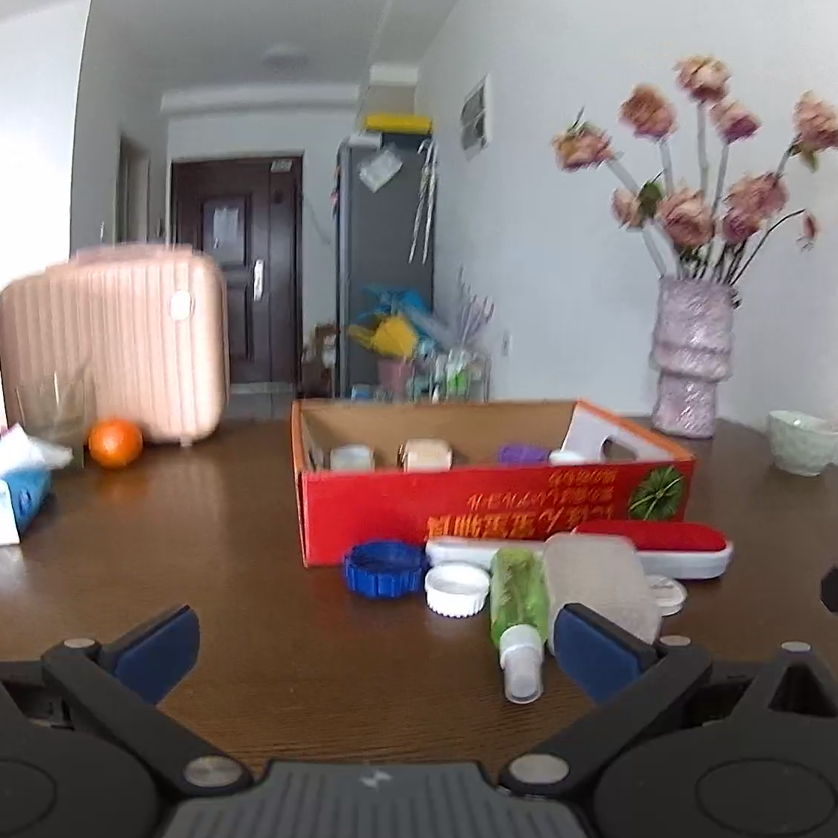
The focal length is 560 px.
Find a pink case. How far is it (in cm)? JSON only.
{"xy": [120, 348], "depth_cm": 61.0}
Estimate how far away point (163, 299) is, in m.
0.60
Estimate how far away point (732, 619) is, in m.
0.31
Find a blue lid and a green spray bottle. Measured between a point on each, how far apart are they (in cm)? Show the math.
Blue lid: at (385, 568), depth ≈ 35.8 cm
Green spray bottle: at (520, 617), depth ≈ 28.6 cm
Difference in the image plane ≈ 7.3 cm
Depth difference = 35.8 - 28.6 = 7.2 cm
Total distance = √(difference in the image plane² + depth difference²) = √(7.3² + 7.2²) = 10.3 cm
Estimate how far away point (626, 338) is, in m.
1.29
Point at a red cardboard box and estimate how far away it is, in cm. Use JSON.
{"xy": [486, 508], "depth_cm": 39.1}
